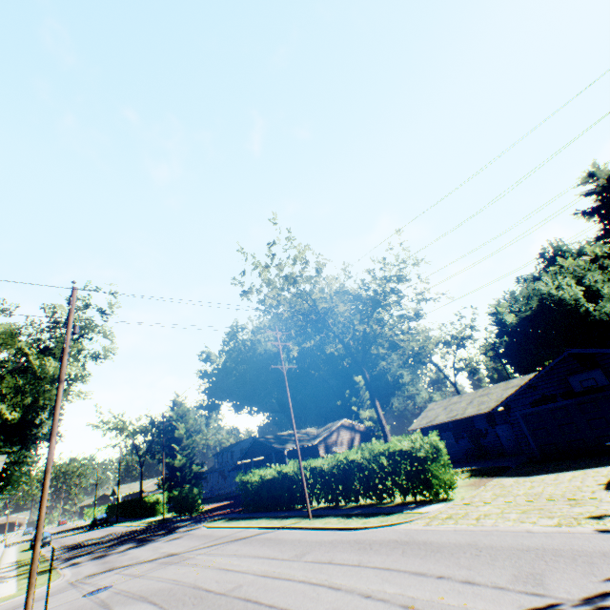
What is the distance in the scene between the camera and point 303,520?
17.1 metres

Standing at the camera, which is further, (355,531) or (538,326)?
(538,326)

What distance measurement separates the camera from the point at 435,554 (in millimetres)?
8742

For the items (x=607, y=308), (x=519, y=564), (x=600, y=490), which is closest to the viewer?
(x=519, y=564)

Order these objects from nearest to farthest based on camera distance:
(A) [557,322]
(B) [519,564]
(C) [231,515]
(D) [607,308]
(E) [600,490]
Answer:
(B) [519,564] → (E) [600,490] → (C) [231,515] → (D) [607,308] → (A) [557,322]

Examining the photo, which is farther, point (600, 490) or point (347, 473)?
point (347, 473)

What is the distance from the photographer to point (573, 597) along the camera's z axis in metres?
5.52

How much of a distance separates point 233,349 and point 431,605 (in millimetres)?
66449

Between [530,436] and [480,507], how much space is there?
11.0m

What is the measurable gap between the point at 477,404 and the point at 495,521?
1999 centimetres

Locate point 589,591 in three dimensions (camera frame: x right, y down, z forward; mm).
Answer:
(5200, 5235, 5574)

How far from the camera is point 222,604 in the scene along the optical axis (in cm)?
868

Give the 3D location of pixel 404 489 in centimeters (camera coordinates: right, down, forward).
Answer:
(506, 937, 1550)

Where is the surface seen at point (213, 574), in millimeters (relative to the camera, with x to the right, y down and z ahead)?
(-3460, 10235, 11594)

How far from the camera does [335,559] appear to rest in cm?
1012

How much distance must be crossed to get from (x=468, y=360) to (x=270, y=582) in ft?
163

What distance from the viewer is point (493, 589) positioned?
6352 millimetres

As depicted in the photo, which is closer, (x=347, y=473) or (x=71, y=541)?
(x=347, y=473)

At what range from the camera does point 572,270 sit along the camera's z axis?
5072 cm

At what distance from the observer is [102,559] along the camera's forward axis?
20.1m

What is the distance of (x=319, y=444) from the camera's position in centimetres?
3759

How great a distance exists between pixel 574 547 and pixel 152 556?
20.2m

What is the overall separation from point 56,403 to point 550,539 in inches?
648
